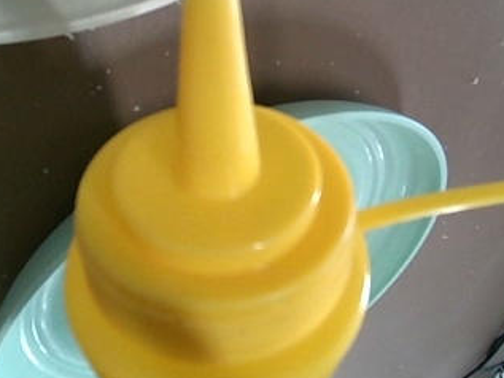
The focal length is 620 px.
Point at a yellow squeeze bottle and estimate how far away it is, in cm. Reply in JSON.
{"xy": [218, 270], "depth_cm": 9.7}
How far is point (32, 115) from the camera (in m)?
0.164
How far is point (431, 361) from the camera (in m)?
0.625
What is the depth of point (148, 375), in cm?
9.5
